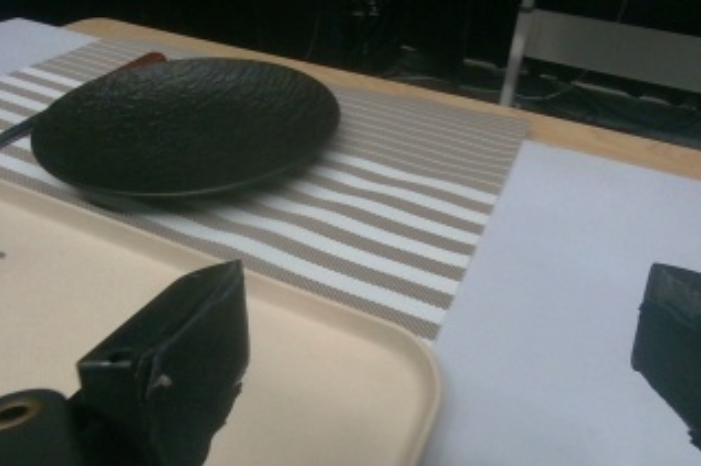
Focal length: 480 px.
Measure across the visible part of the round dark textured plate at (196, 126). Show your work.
True size: about 20.3 cm
Opposite edges: (31, 139), (338, 116)
Size in the image = sqrt((338 - 31)^2 + (139 - 116)^2) = 308 px
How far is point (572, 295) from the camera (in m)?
0.264
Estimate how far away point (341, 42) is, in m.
1.600
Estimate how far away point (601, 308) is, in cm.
25.8
